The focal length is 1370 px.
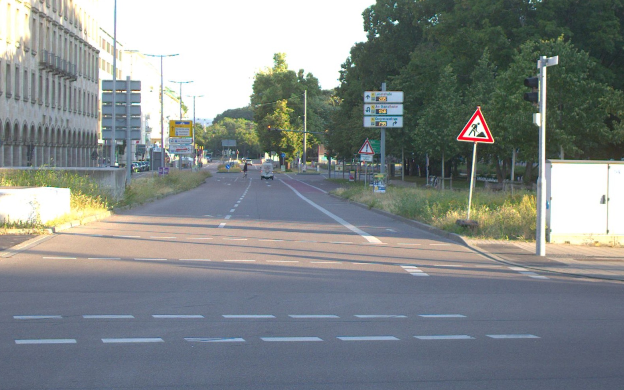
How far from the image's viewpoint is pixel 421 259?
80.7ft

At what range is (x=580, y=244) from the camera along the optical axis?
28.3 meters

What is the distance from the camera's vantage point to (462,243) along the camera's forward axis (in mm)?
29758

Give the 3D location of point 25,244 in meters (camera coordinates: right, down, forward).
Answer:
(-5.14, 0.89, 24.49)

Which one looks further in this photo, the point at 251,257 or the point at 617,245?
the point at 617,245

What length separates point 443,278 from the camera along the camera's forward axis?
21.1 metres

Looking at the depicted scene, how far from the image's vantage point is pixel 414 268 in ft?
74.0

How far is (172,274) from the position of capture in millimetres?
19647

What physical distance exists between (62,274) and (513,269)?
26.3 feet

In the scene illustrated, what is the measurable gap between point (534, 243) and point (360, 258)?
596 cm

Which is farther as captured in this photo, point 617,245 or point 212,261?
point 617,245

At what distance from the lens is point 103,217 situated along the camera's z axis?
3387cm

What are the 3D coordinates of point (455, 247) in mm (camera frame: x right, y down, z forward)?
(2949, 1071, 28274)

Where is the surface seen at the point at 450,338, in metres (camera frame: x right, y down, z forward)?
(1.31, 1.35, 12.98)

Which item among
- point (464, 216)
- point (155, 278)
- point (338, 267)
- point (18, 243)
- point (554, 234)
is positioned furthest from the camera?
point (464, 216)

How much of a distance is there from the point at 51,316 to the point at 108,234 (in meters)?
14.0

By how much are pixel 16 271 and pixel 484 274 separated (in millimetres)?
7548

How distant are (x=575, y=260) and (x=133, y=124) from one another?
40.9m

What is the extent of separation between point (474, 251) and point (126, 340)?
15.6 m

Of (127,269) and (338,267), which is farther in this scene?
(338,267)

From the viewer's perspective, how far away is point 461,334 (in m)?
13.1

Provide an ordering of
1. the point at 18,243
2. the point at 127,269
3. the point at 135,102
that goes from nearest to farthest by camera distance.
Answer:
the point at 127,269, the point at 18,243, the point at 135,102

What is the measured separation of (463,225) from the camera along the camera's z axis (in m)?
32.1
